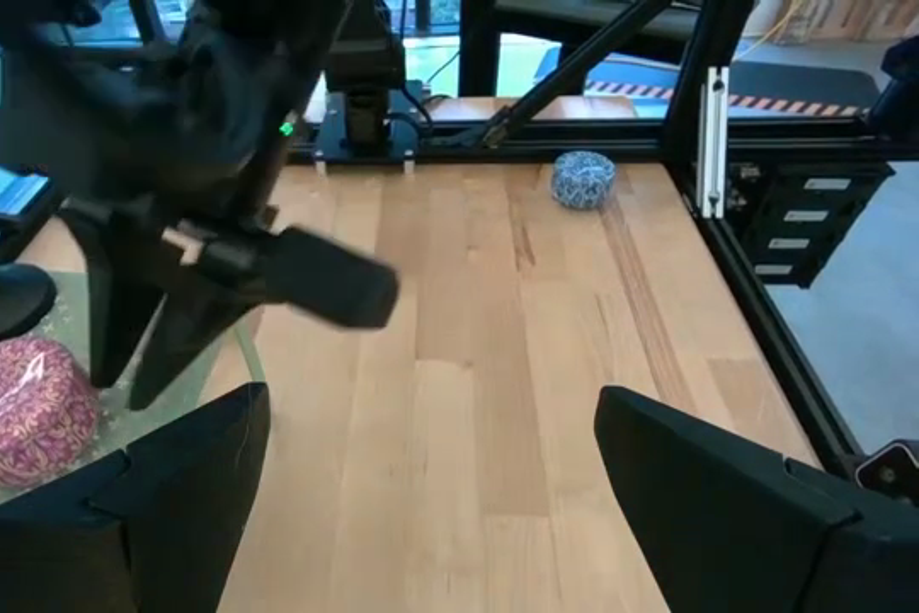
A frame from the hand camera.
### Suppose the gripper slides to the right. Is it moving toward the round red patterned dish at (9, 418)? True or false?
false

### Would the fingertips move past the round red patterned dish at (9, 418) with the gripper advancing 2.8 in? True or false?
false

